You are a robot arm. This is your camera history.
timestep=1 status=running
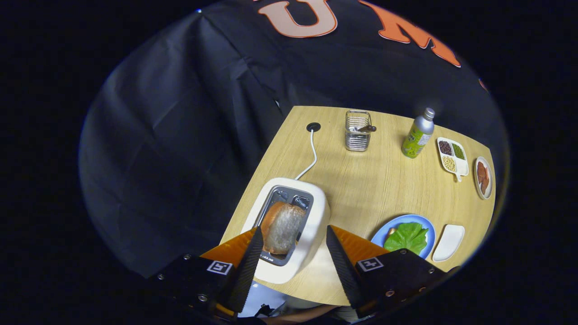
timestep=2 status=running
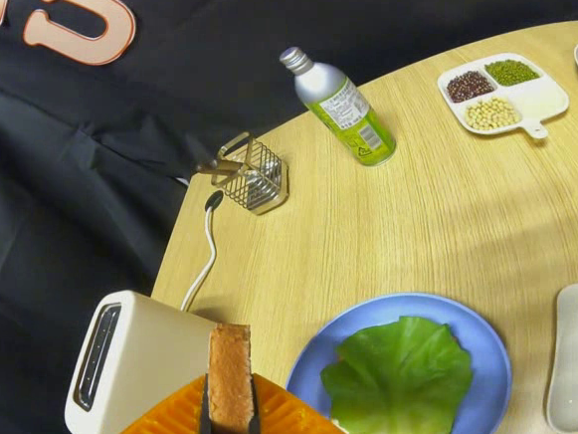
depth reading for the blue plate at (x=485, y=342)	0.198 m
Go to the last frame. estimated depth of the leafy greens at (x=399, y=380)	0.223 m
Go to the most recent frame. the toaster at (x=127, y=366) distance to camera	0.266 m
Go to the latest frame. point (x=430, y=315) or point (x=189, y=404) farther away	point (x=430, y=315)
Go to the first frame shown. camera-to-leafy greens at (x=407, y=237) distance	0.238 m
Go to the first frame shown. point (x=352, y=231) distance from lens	0.326 m
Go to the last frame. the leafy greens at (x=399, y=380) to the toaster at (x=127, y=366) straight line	0.259 m
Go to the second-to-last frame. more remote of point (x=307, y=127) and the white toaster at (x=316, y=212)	point (x=307, y=127)
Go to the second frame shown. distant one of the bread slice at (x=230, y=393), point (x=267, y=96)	point (x=267, y=96)
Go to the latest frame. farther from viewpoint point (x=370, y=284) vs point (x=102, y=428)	point (x=370, y=284)
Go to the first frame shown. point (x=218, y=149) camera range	0.738 m
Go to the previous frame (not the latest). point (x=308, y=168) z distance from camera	0.465 m
